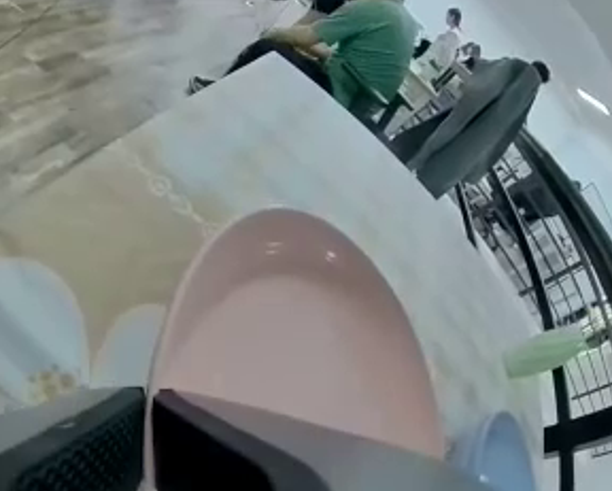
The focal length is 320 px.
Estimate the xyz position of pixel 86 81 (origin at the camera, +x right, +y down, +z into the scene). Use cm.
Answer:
(-94.5, -78.8, 113.0)

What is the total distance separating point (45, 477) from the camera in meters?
0.046

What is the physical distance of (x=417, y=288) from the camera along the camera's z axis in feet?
1.291

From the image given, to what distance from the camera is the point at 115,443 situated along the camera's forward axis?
0.076m

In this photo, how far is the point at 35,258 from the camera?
0.393 feet

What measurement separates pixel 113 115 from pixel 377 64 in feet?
3.677

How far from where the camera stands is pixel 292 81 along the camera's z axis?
471 millimetres

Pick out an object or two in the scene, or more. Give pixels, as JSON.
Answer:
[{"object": "pink plate", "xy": [309, 328]}]

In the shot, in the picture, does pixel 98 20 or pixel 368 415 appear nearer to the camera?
pixel 368 415

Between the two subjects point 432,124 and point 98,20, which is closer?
point 432,124

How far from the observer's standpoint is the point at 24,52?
0.949 m

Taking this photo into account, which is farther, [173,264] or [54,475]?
[173,264]

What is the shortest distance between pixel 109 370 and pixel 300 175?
0.857 ft

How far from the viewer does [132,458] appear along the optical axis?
0.084 meters

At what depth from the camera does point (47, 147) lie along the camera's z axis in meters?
0.846

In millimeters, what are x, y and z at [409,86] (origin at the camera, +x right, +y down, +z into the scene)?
(698, -957, 2024)

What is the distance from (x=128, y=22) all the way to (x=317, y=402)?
240.7 cm

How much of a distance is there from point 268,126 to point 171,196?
0.589 ft
